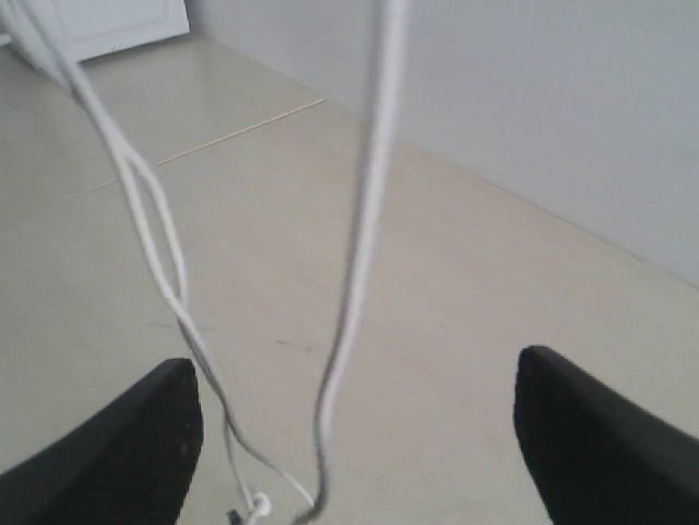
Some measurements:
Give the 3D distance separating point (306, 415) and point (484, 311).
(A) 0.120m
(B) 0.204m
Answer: (B)
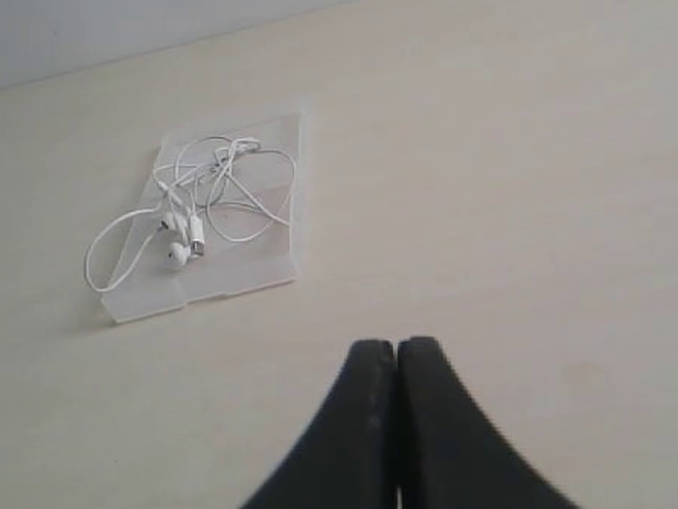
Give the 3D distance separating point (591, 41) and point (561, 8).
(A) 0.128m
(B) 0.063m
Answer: (B)
